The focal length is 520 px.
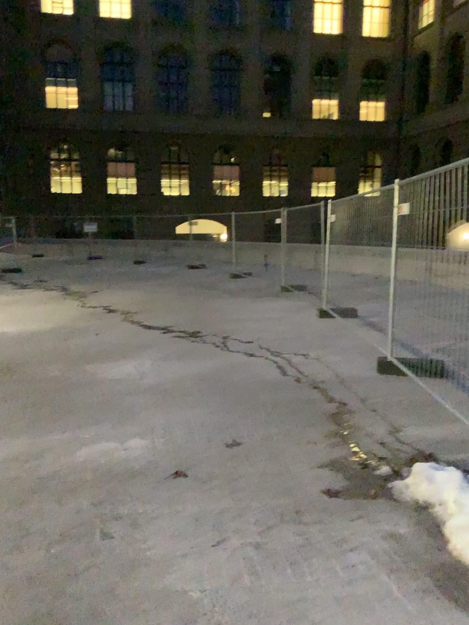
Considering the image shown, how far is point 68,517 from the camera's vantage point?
2652mm

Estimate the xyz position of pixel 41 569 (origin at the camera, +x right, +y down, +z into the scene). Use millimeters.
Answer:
(-834, 1144, 2246)

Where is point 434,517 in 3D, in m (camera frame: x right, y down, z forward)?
(1.02, 1.07, 2.61)

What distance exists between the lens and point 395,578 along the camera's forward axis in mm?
2182

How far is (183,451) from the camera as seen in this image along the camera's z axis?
137 inches

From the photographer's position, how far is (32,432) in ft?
12.5

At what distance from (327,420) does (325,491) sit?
116 centimetres

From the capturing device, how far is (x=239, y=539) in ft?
8.09

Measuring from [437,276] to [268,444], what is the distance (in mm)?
1962

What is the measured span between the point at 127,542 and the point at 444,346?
9.39 feet

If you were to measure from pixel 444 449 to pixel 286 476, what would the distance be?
114 centimetres

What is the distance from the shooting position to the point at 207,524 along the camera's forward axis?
2592 millimetres

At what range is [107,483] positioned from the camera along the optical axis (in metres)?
3.02

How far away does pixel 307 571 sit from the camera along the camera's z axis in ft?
7.34

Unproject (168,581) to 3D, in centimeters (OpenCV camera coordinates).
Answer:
(-27, 116, 218)

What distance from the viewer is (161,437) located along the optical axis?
373cm

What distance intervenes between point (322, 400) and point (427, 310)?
3.85 ft
